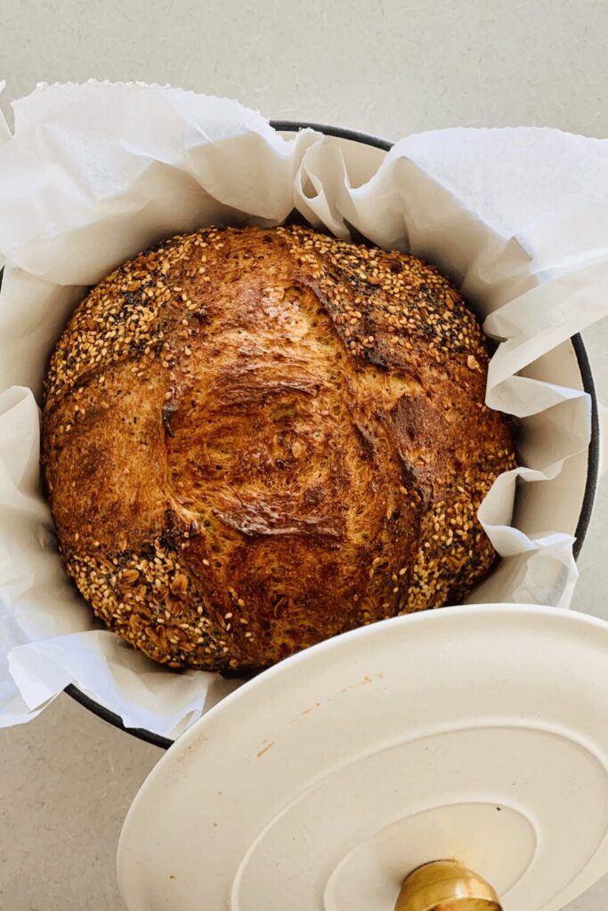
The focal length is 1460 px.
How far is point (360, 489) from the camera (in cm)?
65.8
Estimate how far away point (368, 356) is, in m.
0.659
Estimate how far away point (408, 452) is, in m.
0.660
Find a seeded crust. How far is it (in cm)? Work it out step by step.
Position in the image: (268, 445)
Endpoints: (52, 506), (483, 382)
Apparent size = sqrt((483 - 52)^2 + (506 - 382)^2) = 448 px
Physical size: about 20.5 cm
Distance = focal length * physical size / apparent size = 1460 * 20.5 / 448 = 66.8 cm
